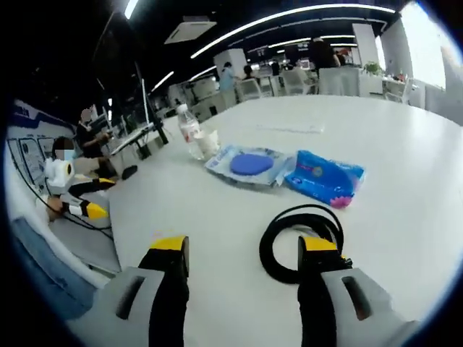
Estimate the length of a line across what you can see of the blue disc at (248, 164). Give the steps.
True span ≈ 10.1 cm
Opposite edges: (230, 164), (273, 164)
Span in pixels = 273 - 230 = 43 px
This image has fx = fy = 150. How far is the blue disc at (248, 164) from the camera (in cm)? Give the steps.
Depth = focal length · true span / span in pixels = 150 · 10.1 / 43 = 35.2 cm
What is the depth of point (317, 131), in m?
0.41
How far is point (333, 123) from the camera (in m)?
0.43
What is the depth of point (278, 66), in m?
3.10
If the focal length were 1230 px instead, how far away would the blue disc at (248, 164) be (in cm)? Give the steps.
Depth = focal length · true span / span in pixels = 1230 · 10.1 / 43 = 288.9 cm
